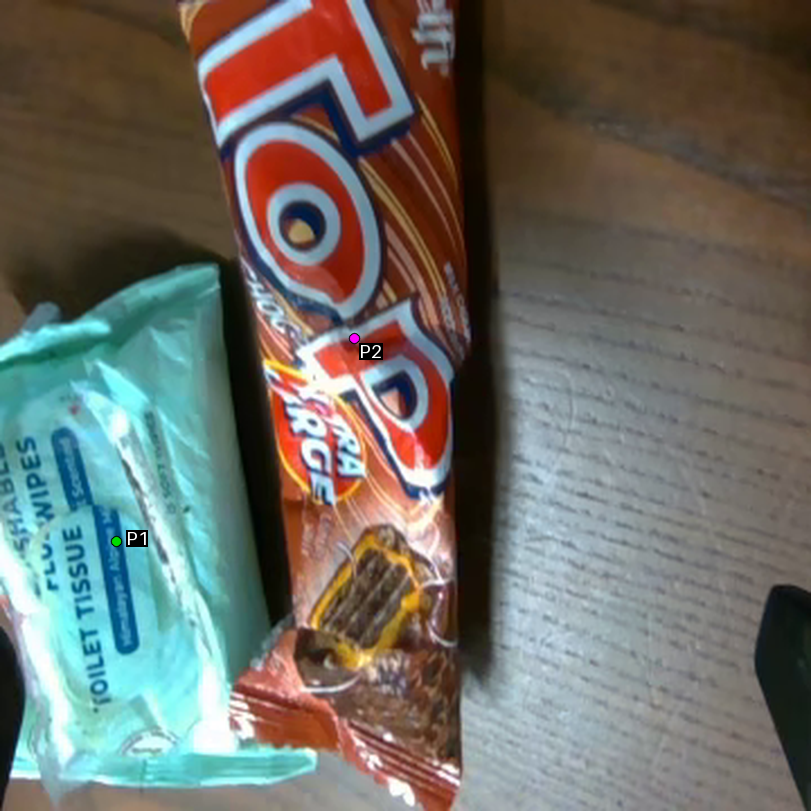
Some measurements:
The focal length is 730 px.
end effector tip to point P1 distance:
7.4 centimeters
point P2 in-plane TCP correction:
left 0.2 centimeters; up 3.0 centimeters
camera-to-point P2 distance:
12.2 centimeters
